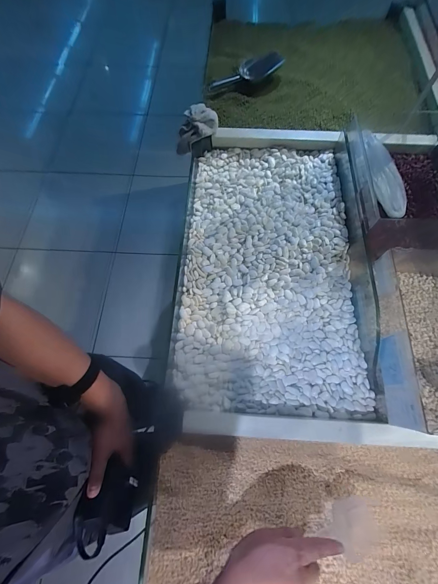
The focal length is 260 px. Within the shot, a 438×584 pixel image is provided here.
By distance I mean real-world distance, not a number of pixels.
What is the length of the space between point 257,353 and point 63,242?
77.25 inches

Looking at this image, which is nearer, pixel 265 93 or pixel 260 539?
pixel 260 539

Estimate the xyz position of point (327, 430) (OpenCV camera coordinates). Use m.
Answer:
(0.188, 0.237, 0.458)

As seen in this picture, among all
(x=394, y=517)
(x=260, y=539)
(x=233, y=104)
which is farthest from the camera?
(x=233, y=104)

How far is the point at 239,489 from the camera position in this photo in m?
0.47

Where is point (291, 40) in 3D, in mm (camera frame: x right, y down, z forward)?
(249, -865, 867)

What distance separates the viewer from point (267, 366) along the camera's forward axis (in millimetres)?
555

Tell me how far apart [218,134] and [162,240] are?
146.6 cm

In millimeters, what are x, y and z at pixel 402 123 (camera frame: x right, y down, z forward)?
(479, -442, 660)

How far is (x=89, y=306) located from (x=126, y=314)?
0.23m

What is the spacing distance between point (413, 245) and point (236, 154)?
502 mm

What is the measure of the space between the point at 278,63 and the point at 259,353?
0.88 metres

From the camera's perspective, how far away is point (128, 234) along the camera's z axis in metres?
2.05

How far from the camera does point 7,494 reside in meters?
0.26

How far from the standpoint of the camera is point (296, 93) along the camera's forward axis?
792 mm

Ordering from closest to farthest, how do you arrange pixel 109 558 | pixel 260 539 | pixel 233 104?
1. pixel 260 539
2. pixel 109 558
3. pixel 233 104

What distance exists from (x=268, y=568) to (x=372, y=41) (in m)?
1.42

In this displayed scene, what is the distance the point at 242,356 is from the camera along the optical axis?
57.3 centimetres

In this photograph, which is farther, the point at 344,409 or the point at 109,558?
the point at 109,558

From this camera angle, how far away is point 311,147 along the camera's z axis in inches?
27.59

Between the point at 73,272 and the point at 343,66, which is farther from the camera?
the point at 73,272

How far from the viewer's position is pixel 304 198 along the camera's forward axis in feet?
2.14

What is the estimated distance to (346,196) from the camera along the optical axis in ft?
2.05
